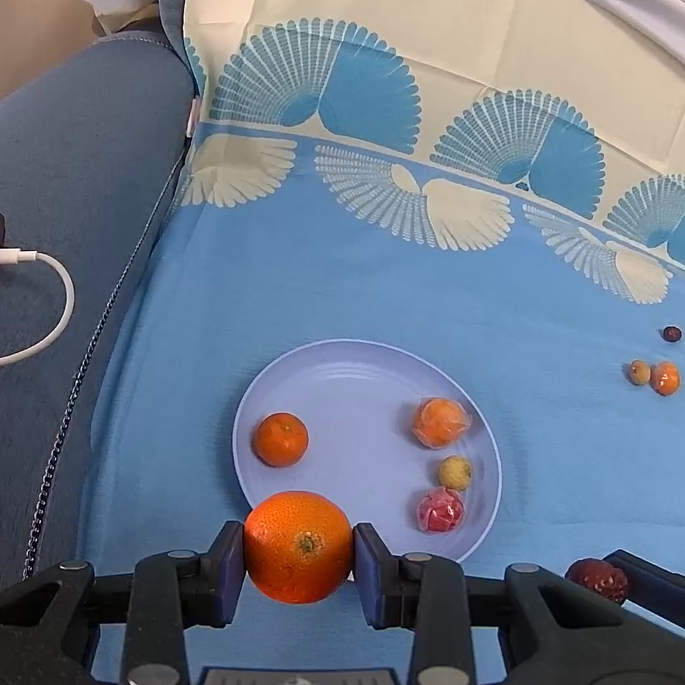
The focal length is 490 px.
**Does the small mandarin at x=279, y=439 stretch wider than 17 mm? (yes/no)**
Yes

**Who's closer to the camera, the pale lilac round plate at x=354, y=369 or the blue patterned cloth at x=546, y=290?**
pale lilac round plate

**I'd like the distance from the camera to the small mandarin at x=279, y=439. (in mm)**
334

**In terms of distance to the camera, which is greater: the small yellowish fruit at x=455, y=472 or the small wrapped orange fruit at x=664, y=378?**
small wrapped orange fruit

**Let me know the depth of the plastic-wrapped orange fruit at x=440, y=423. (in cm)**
35.9

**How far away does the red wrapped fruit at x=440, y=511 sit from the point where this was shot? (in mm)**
326

